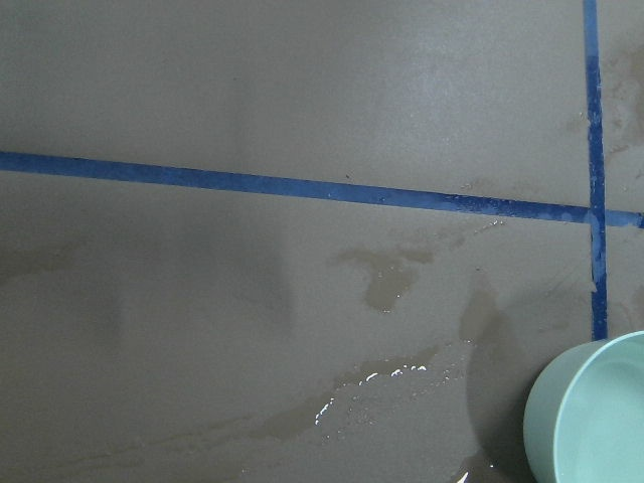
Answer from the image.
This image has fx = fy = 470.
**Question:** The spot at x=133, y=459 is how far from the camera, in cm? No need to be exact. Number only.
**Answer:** 23

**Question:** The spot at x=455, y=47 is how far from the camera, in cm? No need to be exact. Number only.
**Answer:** 28

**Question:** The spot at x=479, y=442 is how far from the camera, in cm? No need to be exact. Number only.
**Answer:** 26

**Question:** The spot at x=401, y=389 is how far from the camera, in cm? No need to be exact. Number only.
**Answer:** 25

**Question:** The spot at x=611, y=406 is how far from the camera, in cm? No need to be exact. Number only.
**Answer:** 26

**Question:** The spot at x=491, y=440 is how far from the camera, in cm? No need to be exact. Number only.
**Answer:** 26

